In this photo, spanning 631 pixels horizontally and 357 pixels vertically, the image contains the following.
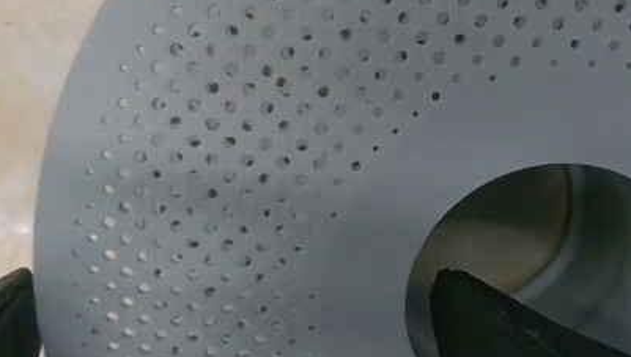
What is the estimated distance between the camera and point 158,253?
0.12 m

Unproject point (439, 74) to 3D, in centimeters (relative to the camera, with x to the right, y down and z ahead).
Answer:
(2.1, -1.8, 12.0)

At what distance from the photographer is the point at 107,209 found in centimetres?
12.1

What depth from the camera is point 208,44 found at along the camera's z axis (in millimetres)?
117

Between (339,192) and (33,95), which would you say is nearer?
(339,192)

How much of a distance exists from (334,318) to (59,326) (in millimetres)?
52

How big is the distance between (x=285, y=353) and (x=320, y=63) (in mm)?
54

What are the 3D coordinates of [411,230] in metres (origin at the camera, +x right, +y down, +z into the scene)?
(0.017, 0.010, 0.126)

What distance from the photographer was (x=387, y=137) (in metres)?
0.12

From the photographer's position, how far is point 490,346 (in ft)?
0.39

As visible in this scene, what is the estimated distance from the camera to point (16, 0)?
0.18 metres

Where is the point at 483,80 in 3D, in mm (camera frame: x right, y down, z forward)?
(29, -17, 121)

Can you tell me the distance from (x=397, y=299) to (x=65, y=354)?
0.210 feet

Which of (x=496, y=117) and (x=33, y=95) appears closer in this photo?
(x=496, y=117)

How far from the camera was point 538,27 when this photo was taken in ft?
0.39

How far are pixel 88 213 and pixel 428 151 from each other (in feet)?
0.20

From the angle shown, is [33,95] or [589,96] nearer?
[589,96]

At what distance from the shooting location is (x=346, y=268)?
0.13 meters

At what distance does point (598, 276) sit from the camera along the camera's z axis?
157 millimetres

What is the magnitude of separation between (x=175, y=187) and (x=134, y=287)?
0.02 metres

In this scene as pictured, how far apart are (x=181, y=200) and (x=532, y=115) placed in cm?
6.4
